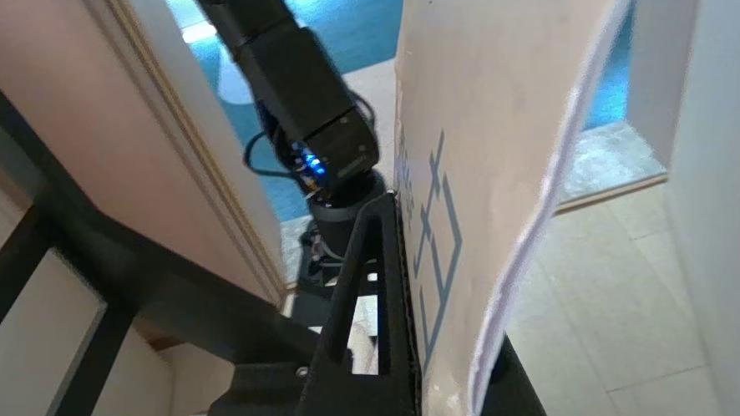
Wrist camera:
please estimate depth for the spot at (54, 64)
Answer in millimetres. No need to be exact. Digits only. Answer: 824
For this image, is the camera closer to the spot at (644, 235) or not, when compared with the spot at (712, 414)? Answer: Nope
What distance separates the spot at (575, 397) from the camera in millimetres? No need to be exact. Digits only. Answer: 957
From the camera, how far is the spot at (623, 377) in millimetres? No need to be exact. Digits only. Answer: 960
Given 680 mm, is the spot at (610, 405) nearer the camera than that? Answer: Nope
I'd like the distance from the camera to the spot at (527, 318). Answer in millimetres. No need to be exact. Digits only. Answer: 1099
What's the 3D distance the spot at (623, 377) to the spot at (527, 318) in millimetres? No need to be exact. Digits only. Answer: 207
